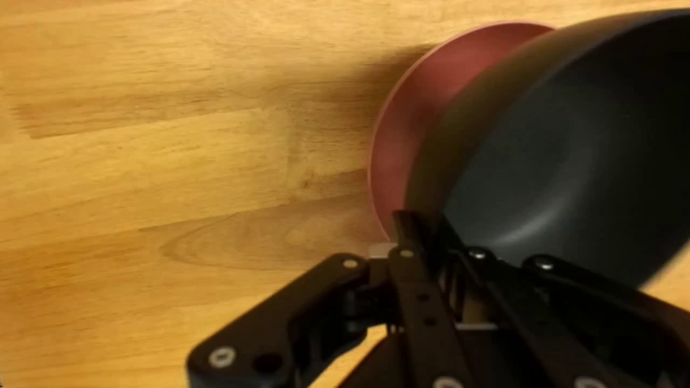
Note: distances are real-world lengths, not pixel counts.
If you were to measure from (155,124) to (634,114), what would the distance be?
284 mm

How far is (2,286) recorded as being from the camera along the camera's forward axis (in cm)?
30.4

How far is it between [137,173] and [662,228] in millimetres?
321

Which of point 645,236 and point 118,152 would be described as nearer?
point 645,236

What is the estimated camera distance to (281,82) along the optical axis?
279mm

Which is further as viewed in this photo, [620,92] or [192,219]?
[192,219]

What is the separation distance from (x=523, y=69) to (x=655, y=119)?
0.313 ft

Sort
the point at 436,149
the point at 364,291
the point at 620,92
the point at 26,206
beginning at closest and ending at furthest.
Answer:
the point at 364,291 → the point at 436,149 → the point at 620,92 → the point at 26,206

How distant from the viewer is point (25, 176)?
0.918 feet

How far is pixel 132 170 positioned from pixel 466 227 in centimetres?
23.5

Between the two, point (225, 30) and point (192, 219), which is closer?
point (225, 30)

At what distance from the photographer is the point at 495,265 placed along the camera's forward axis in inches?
4.77

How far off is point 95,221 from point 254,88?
0.16 meters

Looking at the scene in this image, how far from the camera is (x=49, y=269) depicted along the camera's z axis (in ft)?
1.00

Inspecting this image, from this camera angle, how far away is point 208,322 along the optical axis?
336 mm

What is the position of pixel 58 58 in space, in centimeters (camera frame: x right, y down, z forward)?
(-18.8, -9.0, 25.8)

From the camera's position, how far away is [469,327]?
3.81 inches

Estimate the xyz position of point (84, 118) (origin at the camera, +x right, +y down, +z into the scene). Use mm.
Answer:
(-180, -53, 272)

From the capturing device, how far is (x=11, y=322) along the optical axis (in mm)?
315

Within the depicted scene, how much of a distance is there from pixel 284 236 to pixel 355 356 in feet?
0.67

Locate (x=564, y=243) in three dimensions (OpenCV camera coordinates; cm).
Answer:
(11.5, 2.6, 21.0)

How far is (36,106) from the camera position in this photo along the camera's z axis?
266 millimetres

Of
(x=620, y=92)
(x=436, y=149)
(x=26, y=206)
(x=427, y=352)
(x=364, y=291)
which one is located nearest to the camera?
(x=427, y=352)
